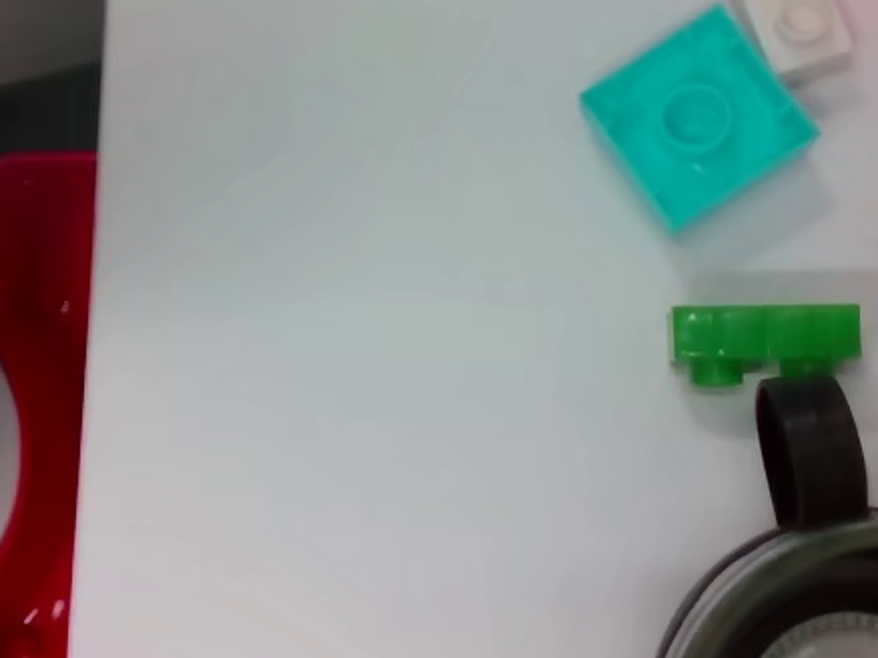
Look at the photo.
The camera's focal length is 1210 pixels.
> For grasp planning: is the width of the blue block located at <694, 115> less than 2cm? True or false?
false
> To head to the blue block located at <694, 115>, should the green block located at <722, 344> move down or up in the image?
up
> Would the blue block located at <694, 115> need to be nudged right or left to be horizontally centred in the image?
left
